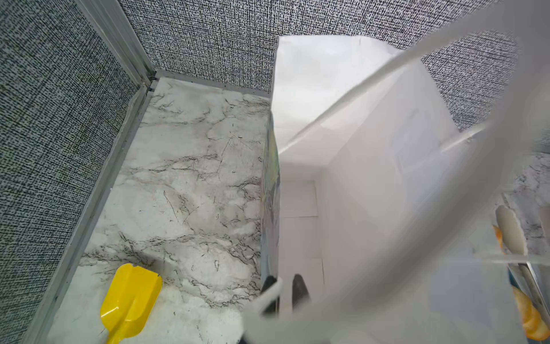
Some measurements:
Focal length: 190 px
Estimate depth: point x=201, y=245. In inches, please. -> 12.9 in
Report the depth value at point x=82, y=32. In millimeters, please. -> 326 mm
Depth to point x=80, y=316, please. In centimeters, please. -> 27.9 cm
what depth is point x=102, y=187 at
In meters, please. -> 0.374 m
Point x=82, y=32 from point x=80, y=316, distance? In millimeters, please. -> 425 mm
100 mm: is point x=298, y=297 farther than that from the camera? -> Nope
